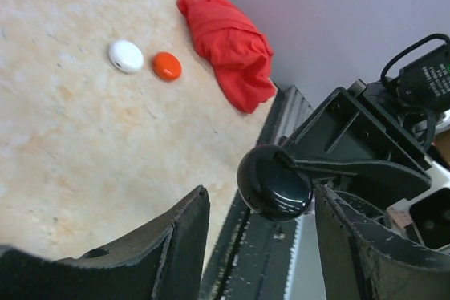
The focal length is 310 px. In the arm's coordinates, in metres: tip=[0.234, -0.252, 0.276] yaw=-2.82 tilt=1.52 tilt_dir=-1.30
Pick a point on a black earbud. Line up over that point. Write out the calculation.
Black earbud: pixel (275, 190)
Going straight down, the gripper lands at: (78, 286)
Error right in the picture: about 0.021 m
Error up in the picture: about 0.014 m
Picture right, in the arm's axes = (cos(yaw), sin(yaw)) = (cos(-2.82), sin(-2.82)) = (-0.949, -0.316)
Picture up, in the arm's axes = (-sin(yaw), cos(yaw)) = (0.316, -0.949)
Move = error right * picture right + error up * picture up = 0.021 * (-0.949, -0.316) + 0.014 * (0.316, -0.949) = (-0.016, -0.020) m
Target = tip + move = (0.234, -0.252) + (-0.016, -0.020) = (0.218, -0.272) m
Distance to move = sqrt((-0.016)^2 + (-0.020)^2) = 0.026 m
Lined up before the move (within 0.02 m)? 0.026 >= 0.02, so no
